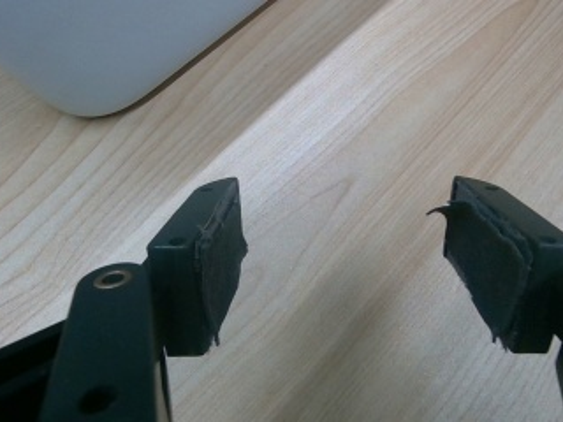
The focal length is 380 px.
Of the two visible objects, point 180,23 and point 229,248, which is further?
point 180,23

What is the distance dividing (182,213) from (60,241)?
0.093 meters

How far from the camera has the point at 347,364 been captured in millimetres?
125

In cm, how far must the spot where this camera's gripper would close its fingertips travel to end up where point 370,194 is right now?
4.1

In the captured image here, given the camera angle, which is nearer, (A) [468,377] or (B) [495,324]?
(B) [495,324]

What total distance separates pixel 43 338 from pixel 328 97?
0.451 ft

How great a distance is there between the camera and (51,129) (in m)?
0.180

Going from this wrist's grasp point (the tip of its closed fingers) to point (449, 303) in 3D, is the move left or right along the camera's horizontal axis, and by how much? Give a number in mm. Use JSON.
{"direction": "right", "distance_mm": 38}

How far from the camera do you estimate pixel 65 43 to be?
0.464 feet

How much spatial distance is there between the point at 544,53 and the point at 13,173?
242 millimetres

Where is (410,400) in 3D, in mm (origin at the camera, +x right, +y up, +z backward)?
(42, -61, -118)

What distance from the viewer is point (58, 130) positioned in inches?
7.04

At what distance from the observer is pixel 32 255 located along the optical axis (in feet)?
0.511

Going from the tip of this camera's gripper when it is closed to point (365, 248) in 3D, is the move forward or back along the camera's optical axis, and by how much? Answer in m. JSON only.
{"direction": "forward", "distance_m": 0.028}

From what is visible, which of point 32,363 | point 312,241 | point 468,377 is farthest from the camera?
point 312,241

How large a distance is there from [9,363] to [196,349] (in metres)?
0.031

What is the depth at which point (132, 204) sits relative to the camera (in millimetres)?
159

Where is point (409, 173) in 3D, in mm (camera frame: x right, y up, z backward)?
(52, 15, -150)

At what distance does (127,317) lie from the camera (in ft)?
0.214

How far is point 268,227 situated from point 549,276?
98 millimetres

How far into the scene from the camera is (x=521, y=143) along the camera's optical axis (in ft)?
0.488

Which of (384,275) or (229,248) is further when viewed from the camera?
(384,275)

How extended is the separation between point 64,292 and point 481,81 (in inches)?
7.53

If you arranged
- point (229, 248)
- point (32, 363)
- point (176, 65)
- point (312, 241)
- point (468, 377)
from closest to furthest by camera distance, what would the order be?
point (32, 363)
point (229, 248)
point (468, 377)
point (312, 241)
point (176, 65)

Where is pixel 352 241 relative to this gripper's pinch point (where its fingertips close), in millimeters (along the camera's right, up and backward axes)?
(6, -4, -30)

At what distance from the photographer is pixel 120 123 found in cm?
17.6

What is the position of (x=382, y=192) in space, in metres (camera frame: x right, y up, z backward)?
(0.040, 0.007, -0.148)
